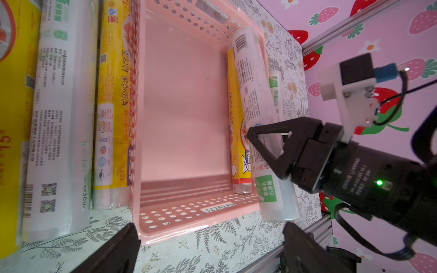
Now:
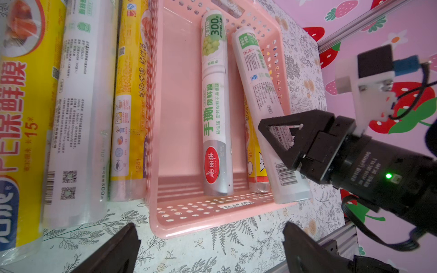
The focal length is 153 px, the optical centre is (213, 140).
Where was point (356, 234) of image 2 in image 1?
[331, 226]
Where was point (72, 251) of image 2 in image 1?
[54, 260]
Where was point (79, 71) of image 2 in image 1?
[56, 81]
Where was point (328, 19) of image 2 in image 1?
[311, 24]
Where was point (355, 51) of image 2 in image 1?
[336, 57]
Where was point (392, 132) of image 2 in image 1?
[364, 133]
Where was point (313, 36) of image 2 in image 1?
[298, 39]
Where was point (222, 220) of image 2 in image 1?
[204, 223]
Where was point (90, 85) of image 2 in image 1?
[69, 95]
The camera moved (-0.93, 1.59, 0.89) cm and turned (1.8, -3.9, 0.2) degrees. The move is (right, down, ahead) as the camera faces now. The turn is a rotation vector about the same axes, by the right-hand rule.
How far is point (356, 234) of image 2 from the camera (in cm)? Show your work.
In image 1: (331, 226)
Lens distortion: small, but non-square pixels can throw off triangulation
Estimated depth ≈ 56.1 cm
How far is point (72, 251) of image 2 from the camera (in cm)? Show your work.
In image 1: (54, 260)
Lens distortion: small, but non-square pixels can throw off triangulation
Estimated depth ≈ 16.2 cm
